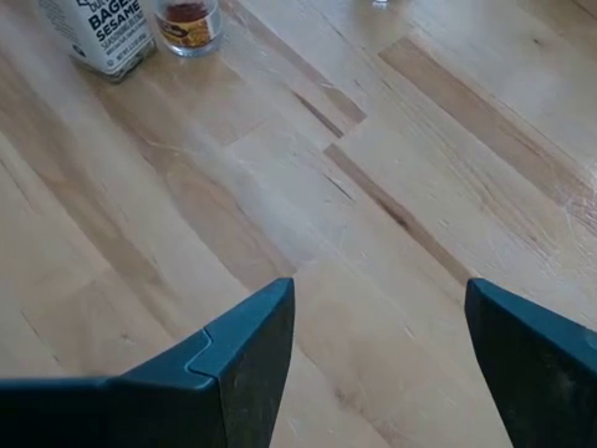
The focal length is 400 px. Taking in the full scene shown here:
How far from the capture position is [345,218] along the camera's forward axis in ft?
0.775

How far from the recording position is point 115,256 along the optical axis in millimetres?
229

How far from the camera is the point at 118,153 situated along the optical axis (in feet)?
0.833

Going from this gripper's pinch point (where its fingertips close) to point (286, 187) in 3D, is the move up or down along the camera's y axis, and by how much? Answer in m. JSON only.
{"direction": "up", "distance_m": 0.041}

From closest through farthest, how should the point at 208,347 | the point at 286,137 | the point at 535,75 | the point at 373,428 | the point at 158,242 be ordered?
1. the point at 208,347
2. the point at 373,428
3. the point at 158,242
4. the point at 286,137
5. the point at 535,75

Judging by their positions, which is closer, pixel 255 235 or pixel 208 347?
pixel 208 347

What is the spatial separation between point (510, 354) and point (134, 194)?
0.219m

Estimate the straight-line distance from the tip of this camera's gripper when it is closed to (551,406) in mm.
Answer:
49

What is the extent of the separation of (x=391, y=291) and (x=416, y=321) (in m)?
0.021

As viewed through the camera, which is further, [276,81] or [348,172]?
[276,81]

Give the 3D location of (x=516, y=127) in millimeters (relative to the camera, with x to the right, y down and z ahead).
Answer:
(151, -67, 262)

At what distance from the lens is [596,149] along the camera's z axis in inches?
10.05

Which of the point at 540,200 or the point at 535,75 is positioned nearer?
the point at 540,200

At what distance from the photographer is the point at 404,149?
0.255m

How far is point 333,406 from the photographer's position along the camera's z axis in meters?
0.197

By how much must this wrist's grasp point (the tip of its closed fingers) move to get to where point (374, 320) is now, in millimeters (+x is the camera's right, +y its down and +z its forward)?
(18, 33, 106)

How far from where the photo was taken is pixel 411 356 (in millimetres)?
205

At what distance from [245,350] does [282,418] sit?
14.5 cm

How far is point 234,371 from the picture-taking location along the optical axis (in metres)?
0.065

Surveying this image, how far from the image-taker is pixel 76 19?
229 millimetres

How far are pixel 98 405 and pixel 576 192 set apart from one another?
0.945ft

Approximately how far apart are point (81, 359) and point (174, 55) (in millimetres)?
197

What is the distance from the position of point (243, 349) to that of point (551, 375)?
0.174 ft

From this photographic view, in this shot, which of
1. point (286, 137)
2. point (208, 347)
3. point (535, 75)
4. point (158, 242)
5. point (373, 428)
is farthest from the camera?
point (535, 75)

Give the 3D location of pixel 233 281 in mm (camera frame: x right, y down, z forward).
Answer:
(-34, 31, 222)

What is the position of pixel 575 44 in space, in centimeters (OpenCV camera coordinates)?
(21.9, -14.3, 29.3)

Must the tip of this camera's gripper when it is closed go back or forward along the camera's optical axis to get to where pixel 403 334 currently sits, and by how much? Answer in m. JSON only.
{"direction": "forward", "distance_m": 0.103}
